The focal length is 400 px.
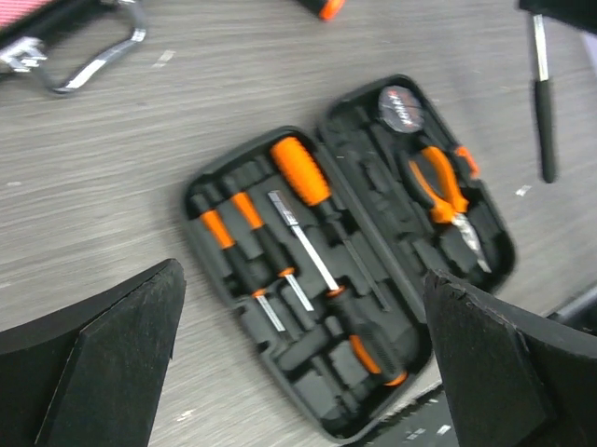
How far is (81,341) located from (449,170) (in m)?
0.404

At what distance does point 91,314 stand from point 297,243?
0.833 ft

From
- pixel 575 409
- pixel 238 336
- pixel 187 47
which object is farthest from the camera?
pixel 187 47

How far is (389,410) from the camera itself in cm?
34.6

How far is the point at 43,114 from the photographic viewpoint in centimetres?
31.2

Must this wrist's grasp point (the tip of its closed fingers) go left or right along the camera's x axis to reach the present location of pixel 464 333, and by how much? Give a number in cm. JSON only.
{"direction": "right", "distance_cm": 4.3}

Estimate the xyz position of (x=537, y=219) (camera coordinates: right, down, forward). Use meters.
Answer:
(0.310, -0.005, 0.509)

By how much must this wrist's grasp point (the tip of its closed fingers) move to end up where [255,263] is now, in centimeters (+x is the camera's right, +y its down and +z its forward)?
(-3.7, 1.3, 17.9)

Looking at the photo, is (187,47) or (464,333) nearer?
(464,333)

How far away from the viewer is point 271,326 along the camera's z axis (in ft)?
1.041

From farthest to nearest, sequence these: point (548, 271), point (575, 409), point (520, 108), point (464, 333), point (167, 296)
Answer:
point (520, 108) > point (548, 271) > point (167, 296) > point (464, 333) > point (575, 409)

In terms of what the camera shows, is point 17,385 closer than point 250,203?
Yes

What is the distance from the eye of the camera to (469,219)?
426 millimetres

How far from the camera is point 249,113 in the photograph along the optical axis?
380mm

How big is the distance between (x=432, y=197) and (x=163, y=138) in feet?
0.867

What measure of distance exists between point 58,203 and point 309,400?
24.5 cm

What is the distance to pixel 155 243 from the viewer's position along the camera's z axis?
325mm

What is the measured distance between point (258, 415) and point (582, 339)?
29.7cm

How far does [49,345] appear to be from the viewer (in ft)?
0.241

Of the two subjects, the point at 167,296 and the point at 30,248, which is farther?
the point at 30,248

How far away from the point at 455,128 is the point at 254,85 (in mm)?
253

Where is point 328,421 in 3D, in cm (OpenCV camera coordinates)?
(2.5, 16.4, 33.1)

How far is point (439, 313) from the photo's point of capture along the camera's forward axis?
0.127 metres

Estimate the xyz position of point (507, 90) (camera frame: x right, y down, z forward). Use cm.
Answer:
(28.6, -18.1, 53.7)

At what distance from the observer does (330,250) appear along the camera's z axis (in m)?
0.355

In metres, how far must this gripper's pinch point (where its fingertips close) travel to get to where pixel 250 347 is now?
0.210

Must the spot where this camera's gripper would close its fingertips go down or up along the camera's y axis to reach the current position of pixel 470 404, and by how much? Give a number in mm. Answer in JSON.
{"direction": "down", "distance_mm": 29}
